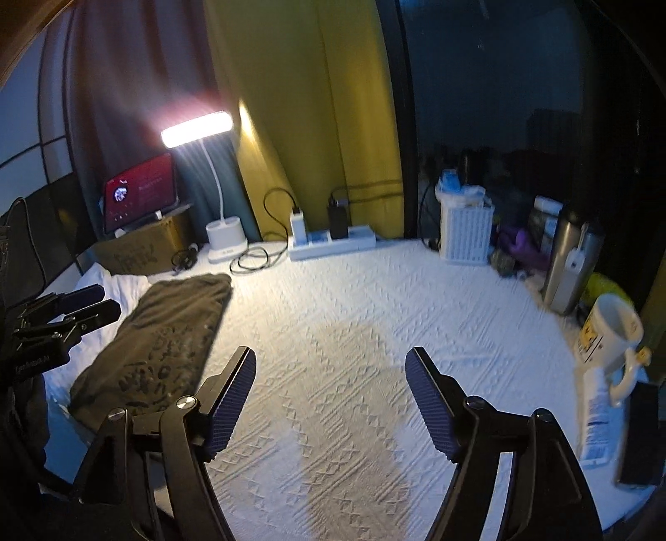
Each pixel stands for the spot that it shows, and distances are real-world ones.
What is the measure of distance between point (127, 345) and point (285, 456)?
316 mm

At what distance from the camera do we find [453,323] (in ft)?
1.09

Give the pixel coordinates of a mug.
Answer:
(610, 337)

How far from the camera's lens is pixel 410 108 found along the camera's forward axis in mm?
383

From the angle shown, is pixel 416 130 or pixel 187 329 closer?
pixel 187 329

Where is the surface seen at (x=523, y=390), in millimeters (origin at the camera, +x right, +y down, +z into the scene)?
(223, 123, 217)

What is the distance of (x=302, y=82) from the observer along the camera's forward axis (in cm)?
36.6

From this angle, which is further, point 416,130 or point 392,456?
point 416,130

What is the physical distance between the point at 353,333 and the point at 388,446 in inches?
6.51

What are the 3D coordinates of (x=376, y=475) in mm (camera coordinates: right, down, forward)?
(43, 177, 188)

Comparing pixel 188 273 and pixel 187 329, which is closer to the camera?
pixel 187 329

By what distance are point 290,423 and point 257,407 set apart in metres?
0.05

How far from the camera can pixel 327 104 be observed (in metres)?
0.40

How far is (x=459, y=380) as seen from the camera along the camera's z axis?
256 millimetres

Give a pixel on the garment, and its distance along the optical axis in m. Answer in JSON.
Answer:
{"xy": [162, 341], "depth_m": 0.336}

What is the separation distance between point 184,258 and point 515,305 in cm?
70.0

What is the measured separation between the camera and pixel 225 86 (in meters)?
0.35

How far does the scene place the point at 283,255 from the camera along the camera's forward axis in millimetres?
557

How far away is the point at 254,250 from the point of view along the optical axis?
1.932 ft
